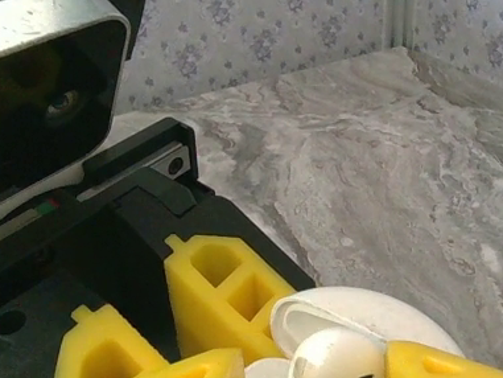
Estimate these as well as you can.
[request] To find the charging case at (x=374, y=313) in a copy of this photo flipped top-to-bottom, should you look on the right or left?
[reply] Right
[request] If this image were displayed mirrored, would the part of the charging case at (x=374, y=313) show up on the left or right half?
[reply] Left
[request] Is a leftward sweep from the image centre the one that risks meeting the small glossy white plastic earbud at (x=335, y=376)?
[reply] No
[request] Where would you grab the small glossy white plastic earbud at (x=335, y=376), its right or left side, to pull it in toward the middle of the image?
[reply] Left
